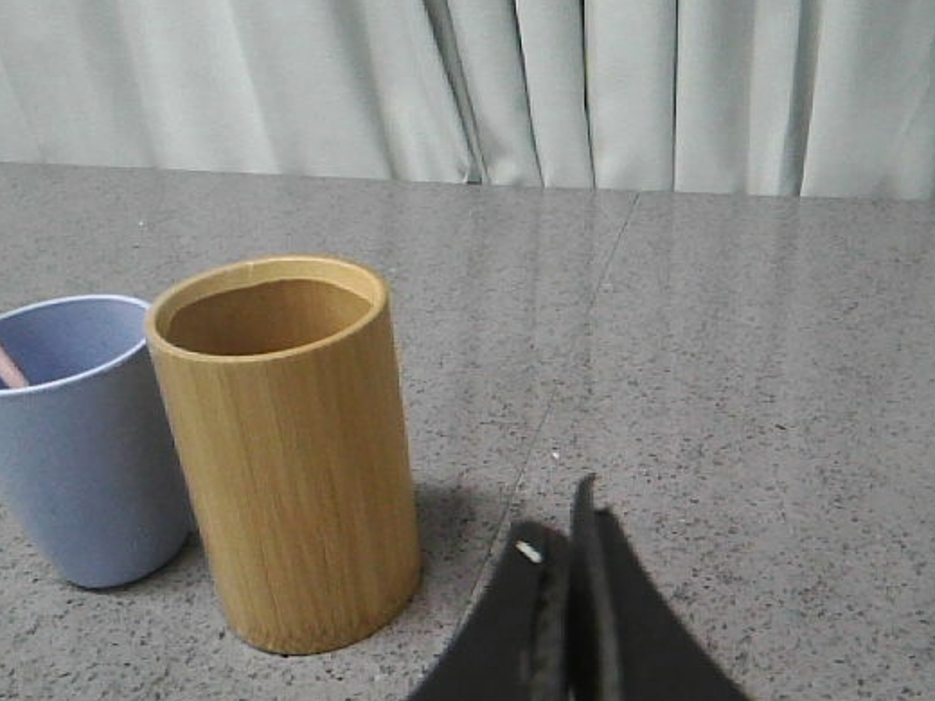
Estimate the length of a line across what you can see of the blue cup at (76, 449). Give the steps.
True span ≈ 12.0 cm
Edge pixels: (45, 303), (105, 586)
Apparent span = √((105 - 45)² + (586 - 303)²) = 289 px
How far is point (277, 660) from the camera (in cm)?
33.4
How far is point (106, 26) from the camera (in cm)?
83.4
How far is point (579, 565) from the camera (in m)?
0.098
